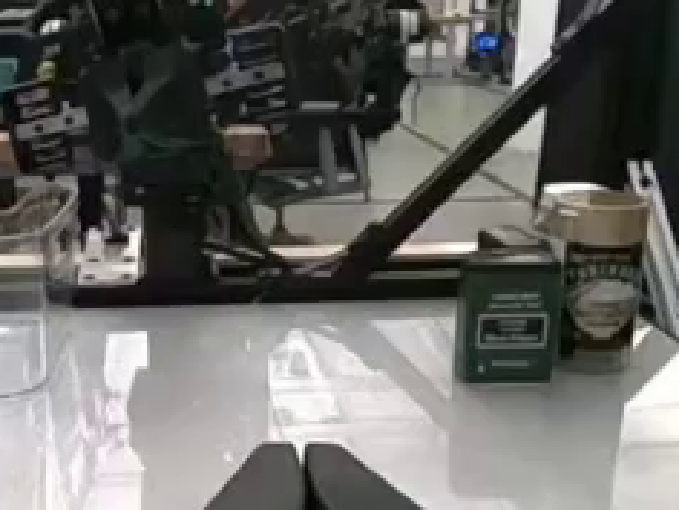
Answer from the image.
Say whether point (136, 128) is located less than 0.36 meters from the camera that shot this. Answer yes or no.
No.
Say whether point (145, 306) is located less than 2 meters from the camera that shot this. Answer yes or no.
Yes.
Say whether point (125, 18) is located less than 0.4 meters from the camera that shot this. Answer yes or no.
No.
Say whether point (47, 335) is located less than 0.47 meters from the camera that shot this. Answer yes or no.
No.
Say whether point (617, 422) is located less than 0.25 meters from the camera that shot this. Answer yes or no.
No.
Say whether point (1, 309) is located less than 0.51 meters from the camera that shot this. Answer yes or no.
No.
